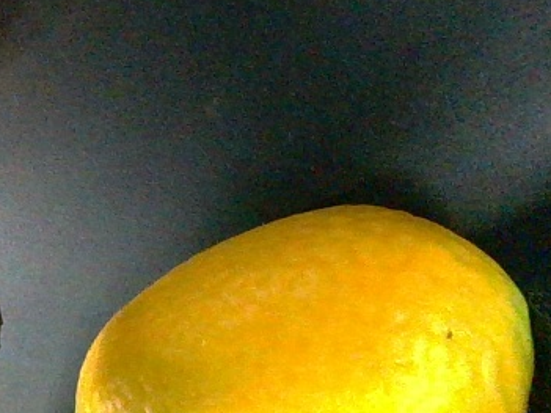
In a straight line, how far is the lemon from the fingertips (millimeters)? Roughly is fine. 19 mm.
